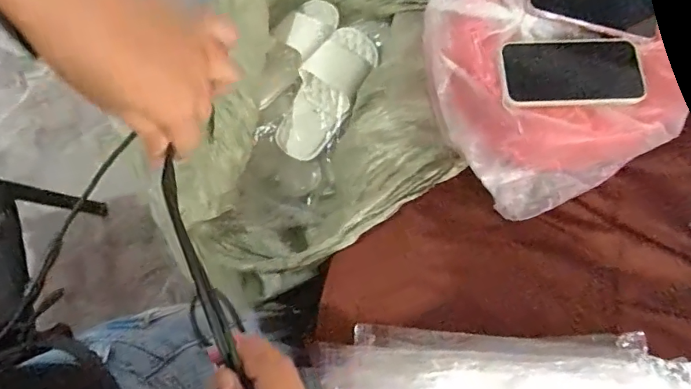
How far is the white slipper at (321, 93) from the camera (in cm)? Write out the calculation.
Edges: (360, 29), (286, 154)
True span across the line of sight ≈ 24.3 cm
Span in the image = √((360 - 286)² + (154 - 29)²) = 145 px
Focal length ≈ 460 px
Depth = focal length · true span / span in the image = 460 · 24.3 / 145 = 77.1 cm
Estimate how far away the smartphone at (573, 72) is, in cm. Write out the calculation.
Edges: (502, 76), (643, 71)
True span across the line of sight ≈ 16.2 cm
Span in the image = √((643 - 502)² + (76 - 71)²) = 141 px
Depth = focal length · true span / span in the image = 460 · 16.2 / 141 = 52.9 cm
